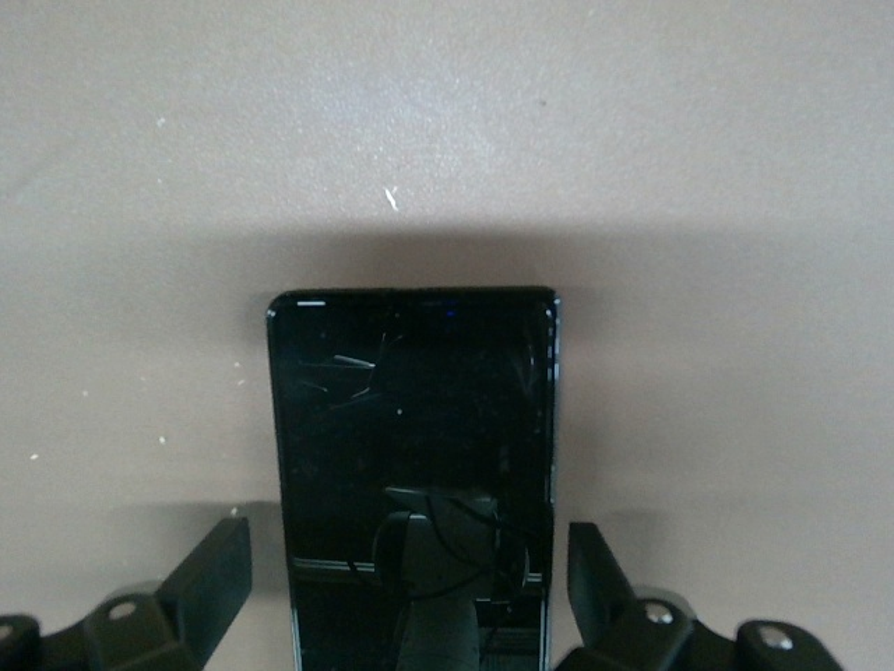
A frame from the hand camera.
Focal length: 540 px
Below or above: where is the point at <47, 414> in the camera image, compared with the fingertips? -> In the camera image, the point at <47, 414> is above the fingertips.
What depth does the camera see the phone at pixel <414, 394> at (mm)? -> 129 mm or so.
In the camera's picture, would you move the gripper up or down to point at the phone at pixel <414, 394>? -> Up from the camera's view.
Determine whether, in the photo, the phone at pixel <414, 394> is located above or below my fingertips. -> In the photo, the phone at pixel <414, 394> is above the fingertips.
